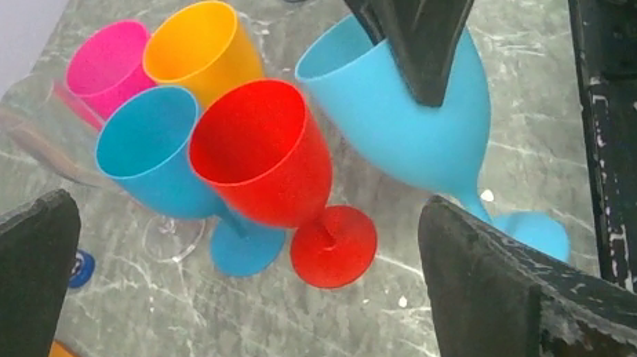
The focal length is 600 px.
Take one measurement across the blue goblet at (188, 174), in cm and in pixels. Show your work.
Real size ≈ 18.5 cm
Edges: (120, 106), (274, 259)
Apparent size = √((274 − 120)² + (259 − 106)²) = 217 px
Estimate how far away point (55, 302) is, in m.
0.13
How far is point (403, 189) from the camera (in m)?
0.50
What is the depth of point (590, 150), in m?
0.45
